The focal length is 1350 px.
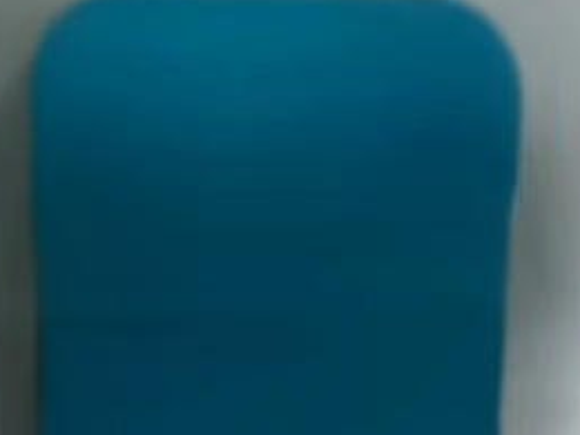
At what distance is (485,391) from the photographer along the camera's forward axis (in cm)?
15.3

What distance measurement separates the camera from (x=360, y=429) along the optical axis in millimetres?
151

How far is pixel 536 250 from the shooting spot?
0.549 feet

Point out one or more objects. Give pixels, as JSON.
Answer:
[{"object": "eraser", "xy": [271, 317]}]

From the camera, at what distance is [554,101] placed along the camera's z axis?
0.165 m

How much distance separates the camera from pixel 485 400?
154 millimetres

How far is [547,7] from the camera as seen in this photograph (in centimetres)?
16.3
